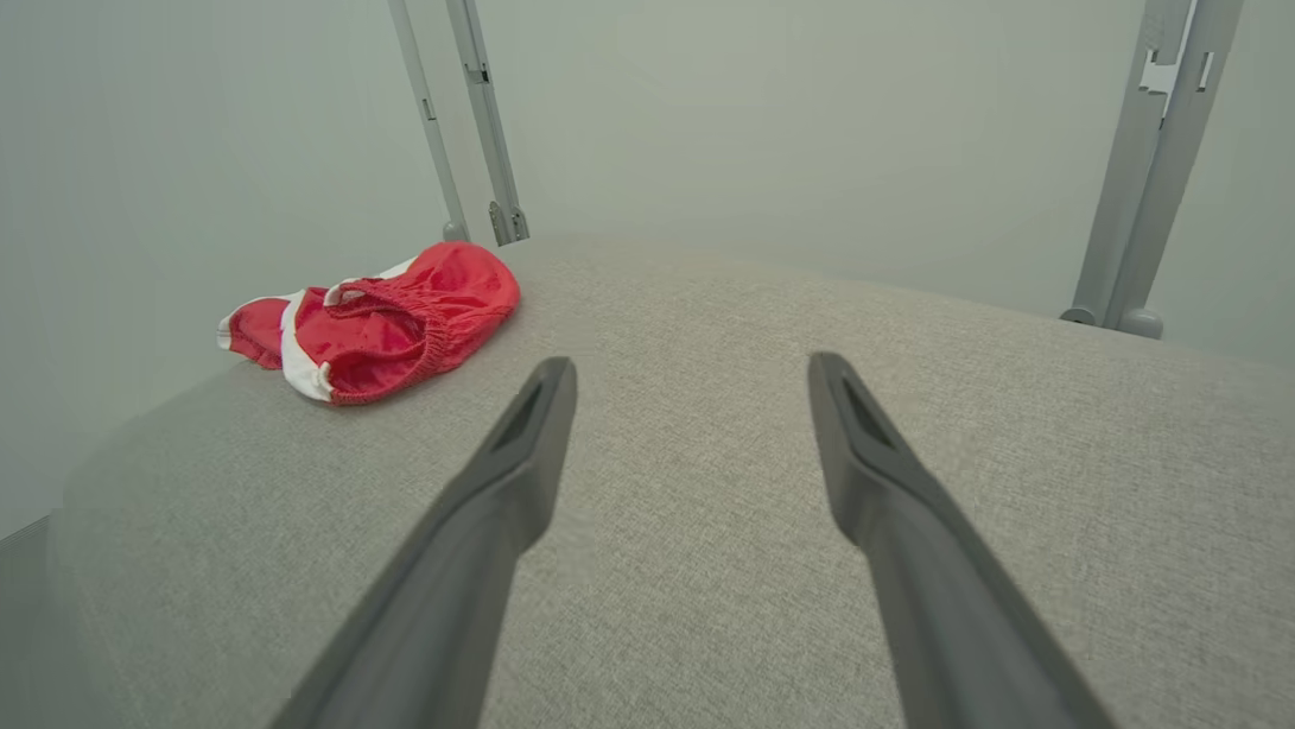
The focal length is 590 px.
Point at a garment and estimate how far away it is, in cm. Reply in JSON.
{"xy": [367, 335], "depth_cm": 41.1}
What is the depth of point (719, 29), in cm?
77.2
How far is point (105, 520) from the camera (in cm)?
34.0
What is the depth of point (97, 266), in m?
0.73
